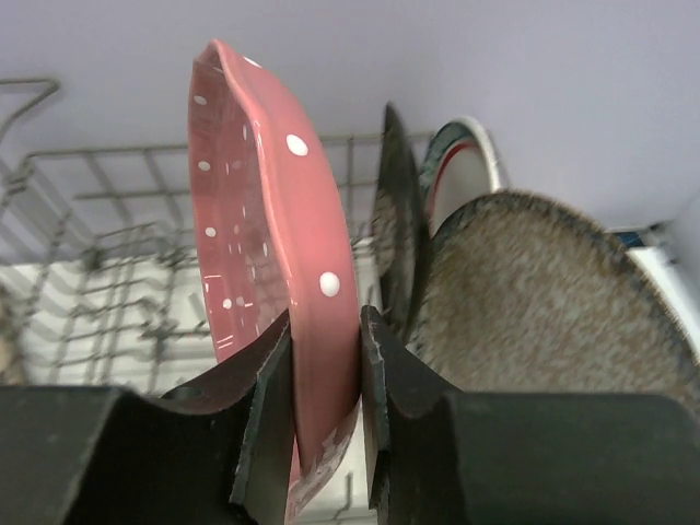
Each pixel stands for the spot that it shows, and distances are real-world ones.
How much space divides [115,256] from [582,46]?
0.573m

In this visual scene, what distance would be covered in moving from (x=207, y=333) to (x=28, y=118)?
271 millimetres

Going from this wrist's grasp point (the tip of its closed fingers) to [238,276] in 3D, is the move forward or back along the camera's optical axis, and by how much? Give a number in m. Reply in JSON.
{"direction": "forward", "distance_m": 0.110}

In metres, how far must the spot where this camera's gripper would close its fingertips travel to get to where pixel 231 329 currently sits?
0.145

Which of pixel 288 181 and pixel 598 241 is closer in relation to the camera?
pixel 288 181

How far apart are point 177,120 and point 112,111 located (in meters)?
0.060

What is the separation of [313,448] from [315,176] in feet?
0.253

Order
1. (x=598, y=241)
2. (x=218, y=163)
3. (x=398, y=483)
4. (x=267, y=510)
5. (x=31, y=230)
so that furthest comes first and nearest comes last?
(x=31, y=230) > (x=218, y=163) > (x=598, y=241) > (x=267, y=510) > (x=398, y=483)

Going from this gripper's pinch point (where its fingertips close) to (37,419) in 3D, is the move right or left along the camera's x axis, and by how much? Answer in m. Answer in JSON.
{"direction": "left", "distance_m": 0.018}

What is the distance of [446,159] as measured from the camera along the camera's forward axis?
446 millimetres

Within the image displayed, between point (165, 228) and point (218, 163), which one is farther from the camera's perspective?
point (165, 228)

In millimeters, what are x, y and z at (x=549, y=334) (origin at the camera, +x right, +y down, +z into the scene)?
(123, 40, 263)

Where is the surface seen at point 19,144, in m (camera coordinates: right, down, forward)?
(-0.337, -0.126, 0.430)

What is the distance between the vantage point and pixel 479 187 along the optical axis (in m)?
0.388

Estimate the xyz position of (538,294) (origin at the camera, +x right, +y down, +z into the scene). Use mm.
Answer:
(118, 16, 268)

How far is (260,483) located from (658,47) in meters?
0.512

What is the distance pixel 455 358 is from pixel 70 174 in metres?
0.449

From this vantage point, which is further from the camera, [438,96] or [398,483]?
[438,96]

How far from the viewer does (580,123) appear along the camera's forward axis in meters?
0.466

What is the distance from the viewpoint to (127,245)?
0.541m

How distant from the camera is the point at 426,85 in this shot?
41.9cm

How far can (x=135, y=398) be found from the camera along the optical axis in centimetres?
3.9

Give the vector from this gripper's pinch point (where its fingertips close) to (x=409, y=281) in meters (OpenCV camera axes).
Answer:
(0.052, -0.007, 0.180)

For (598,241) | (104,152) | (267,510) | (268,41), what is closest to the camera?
(267,510)

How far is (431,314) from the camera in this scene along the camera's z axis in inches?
15.67

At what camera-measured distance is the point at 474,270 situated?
0.333 metres

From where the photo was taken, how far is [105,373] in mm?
455
